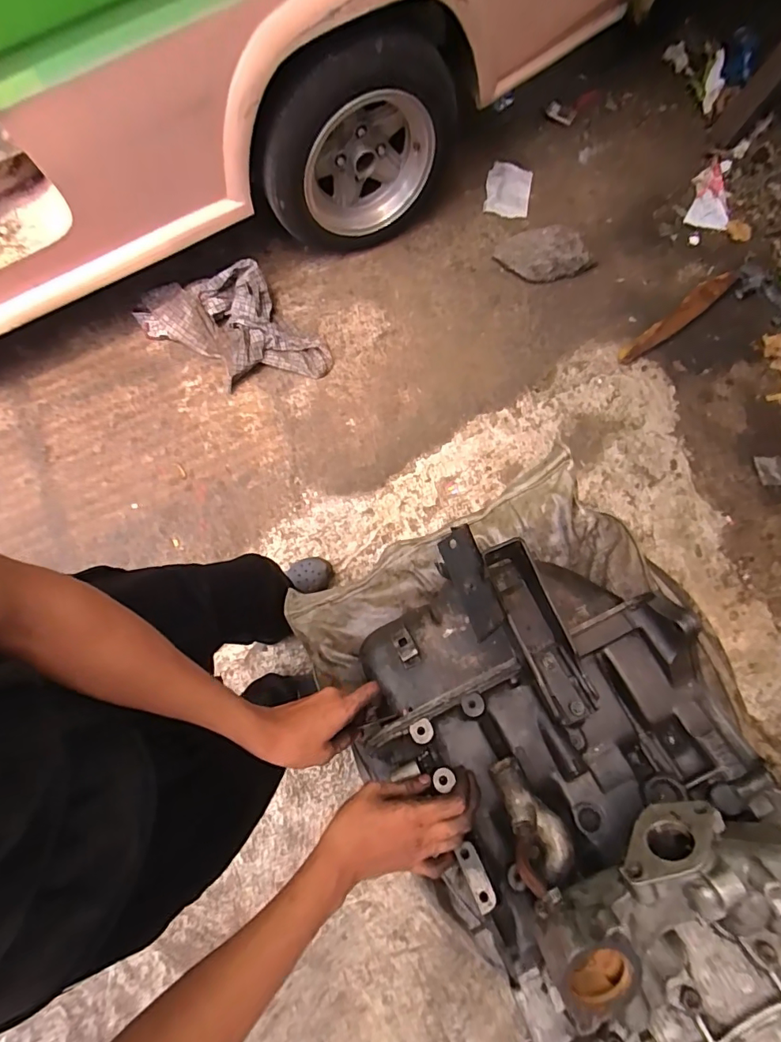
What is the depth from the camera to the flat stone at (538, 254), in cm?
138.9
